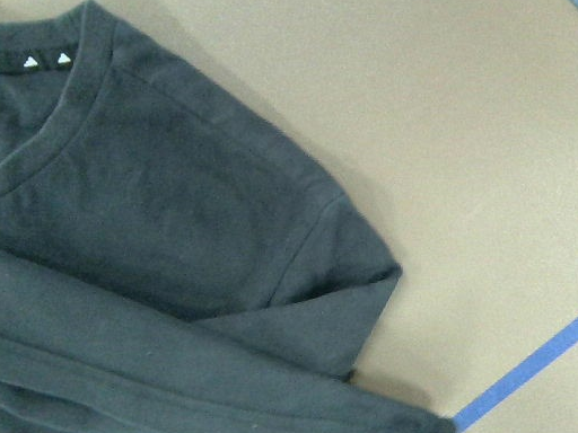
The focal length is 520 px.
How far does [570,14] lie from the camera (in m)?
0.23

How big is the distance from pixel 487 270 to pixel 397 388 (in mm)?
80

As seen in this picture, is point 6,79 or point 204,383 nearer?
point 204,383

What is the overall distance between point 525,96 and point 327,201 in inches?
4.03

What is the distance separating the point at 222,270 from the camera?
266mm

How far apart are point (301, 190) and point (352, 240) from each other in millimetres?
36

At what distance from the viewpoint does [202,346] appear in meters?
0.24

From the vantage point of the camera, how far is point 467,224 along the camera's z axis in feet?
0.83

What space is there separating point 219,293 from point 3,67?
6.13 inches

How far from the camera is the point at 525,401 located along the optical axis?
0.27m

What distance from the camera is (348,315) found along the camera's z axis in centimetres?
25.6

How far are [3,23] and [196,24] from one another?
3.81 inches

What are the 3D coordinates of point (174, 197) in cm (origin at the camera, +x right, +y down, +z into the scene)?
(-5.8, -0.9, 26.6)

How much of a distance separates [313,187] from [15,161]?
0.488 feet

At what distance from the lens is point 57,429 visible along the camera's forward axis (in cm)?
26.1

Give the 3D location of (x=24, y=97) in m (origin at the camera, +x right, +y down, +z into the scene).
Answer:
(-0.132, -0.059, 0.266)

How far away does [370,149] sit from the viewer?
0.25 m

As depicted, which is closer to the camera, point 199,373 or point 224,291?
point 199,373

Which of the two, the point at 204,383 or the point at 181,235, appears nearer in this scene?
the point at 204,383

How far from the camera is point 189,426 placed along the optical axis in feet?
0.81

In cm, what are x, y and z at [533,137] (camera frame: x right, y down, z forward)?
(11.3, -3.7, 24.0)
